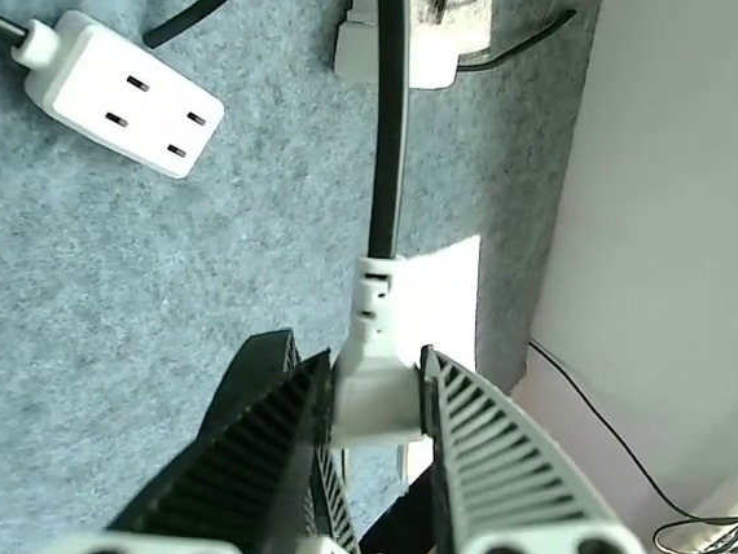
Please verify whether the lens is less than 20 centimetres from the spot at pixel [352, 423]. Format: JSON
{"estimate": true}

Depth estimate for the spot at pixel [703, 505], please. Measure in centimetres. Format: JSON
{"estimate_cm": 53.4}

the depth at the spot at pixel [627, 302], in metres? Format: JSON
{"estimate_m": 0.485}

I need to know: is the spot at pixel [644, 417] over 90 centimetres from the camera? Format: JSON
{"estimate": false}

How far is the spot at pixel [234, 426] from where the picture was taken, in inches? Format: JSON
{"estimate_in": 4.1}

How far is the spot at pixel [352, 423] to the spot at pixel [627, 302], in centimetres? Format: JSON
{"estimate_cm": 42.2}

